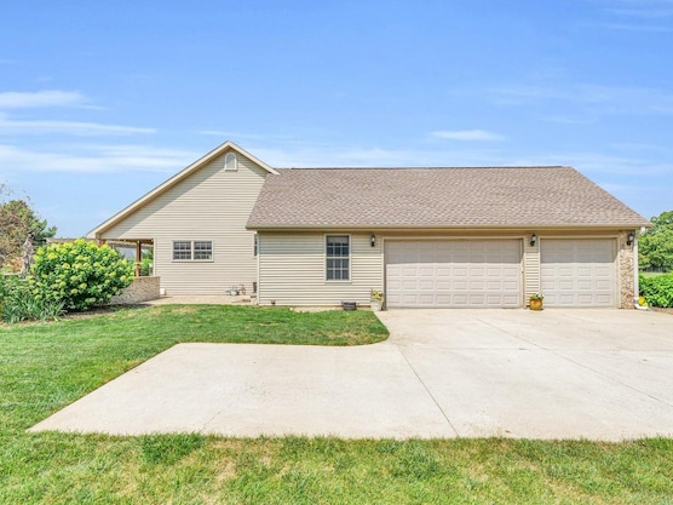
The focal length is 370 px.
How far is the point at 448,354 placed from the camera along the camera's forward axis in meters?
6.37

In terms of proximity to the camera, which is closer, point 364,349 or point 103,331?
point 364,349

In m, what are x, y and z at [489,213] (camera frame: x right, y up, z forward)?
(5.27, 1.33, 12.62)

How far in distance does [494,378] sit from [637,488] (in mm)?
2519

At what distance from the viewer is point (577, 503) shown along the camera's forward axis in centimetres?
236

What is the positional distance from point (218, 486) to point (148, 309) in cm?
1030

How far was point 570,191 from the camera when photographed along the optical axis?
14180mm

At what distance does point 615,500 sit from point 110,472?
3471mm

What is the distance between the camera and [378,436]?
129 inches

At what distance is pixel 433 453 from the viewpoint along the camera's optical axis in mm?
2969

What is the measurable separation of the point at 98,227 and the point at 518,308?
16.9m

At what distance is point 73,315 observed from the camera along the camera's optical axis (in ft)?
33.7

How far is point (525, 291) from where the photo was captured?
12.3 metres

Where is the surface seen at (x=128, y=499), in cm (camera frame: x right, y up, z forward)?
(-134, -159, 240)

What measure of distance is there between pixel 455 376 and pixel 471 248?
8178 millimetres

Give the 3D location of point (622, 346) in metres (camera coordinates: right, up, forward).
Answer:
(5.44, -1.79, 6.91)

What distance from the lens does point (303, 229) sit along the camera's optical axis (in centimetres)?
1250

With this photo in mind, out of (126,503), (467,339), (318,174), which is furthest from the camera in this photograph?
(318,174)

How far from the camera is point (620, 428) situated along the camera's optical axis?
347 centimetres

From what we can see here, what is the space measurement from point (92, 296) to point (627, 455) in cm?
1231

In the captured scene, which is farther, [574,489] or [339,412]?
[339,412]

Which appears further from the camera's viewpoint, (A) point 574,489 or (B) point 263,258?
(B) point 263,258

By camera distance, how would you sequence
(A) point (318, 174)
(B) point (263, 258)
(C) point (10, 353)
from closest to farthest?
(C) point (10, 353) → (B) point (263, 258) → (A) point (318, 174)
